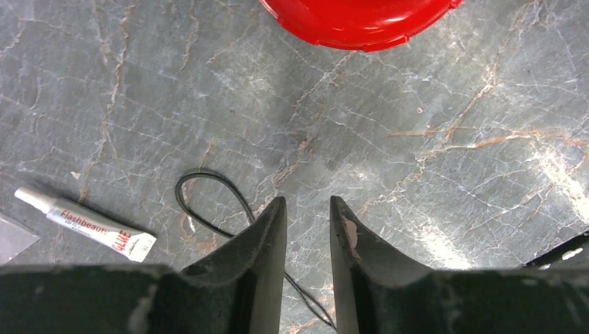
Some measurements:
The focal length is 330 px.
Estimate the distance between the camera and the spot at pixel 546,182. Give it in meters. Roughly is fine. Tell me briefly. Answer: Close to 0.16 m.
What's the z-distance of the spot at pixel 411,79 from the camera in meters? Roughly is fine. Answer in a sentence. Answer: The depth is 0.14 m.
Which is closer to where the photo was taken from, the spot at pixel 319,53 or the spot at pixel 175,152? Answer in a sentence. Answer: The spot at pixel 319,53 is closer.
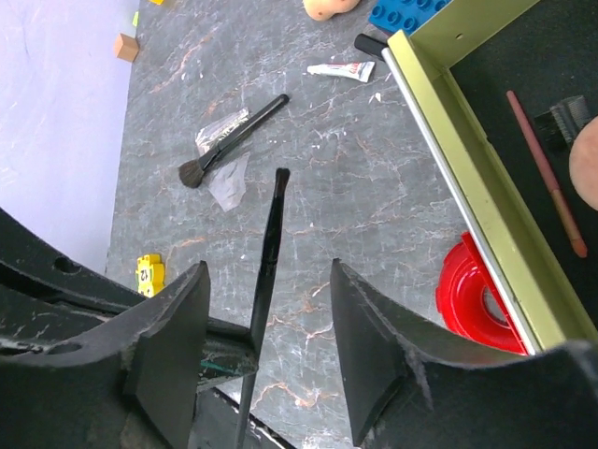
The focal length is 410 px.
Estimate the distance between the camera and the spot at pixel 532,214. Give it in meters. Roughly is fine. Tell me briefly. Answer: Close to 0.25 m.
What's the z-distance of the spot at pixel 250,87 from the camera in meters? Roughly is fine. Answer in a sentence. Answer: The depth is 0.46 m.
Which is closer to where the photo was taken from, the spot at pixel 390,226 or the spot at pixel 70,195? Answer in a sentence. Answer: The spot at pixel 390,226 is closer.
